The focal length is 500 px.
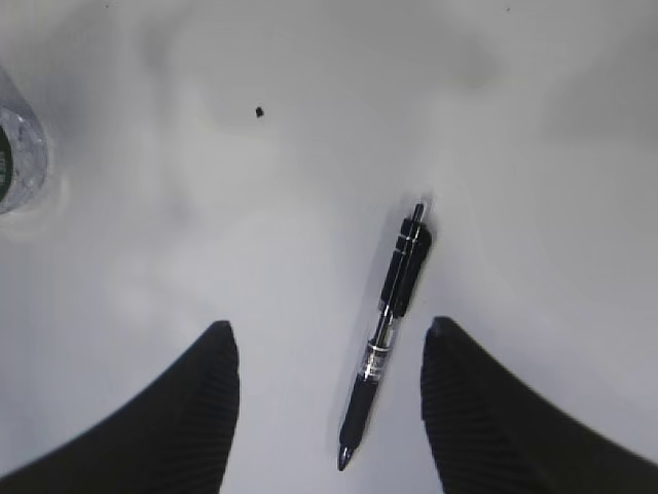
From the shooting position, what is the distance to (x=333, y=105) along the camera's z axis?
25.2 centimetres

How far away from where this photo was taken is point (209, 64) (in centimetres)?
26.2

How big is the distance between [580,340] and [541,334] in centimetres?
1.8

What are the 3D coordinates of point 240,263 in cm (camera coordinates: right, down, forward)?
(-4.9, 1.9, 27.3)

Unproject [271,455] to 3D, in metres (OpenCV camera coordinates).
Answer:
(-0.033, 0.128, 0.286)

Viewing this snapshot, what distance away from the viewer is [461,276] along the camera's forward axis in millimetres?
251

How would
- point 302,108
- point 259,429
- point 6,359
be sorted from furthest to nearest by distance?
point 6,359, point 259,429, point 302,108

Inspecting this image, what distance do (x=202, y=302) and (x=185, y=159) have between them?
7.9 centimetres

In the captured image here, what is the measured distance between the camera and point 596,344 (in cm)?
24.3

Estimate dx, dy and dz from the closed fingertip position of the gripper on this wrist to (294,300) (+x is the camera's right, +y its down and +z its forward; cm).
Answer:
(-1.8, 1.3, 14.8)

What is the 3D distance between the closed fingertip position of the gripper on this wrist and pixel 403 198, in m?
0.14

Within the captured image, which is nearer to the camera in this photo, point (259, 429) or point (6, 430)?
point (259, 429)

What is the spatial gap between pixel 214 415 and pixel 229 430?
1.5 cm

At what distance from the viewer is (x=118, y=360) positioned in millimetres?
297

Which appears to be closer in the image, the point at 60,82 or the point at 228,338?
the point at 228,338

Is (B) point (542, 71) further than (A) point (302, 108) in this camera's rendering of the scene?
No

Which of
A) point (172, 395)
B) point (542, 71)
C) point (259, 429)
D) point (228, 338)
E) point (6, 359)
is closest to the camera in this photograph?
point (172, 395)

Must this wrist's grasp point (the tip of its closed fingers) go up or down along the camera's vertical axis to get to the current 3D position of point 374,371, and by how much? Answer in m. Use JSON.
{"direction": "down", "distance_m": 0.047}

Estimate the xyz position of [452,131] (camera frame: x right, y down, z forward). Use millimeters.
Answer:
(58, -46, 242)

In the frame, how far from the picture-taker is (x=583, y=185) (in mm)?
235

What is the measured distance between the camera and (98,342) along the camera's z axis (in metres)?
0.30

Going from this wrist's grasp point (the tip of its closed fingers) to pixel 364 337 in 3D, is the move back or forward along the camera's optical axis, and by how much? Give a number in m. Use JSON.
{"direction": "forward", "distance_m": 0.143}

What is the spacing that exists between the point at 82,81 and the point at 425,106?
184mm

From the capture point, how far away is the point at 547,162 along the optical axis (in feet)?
0.78

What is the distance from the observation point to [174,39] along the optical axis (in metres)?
0.26

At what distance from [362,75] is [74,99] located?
0.522 ft

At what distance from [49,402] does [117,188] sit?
143 mm
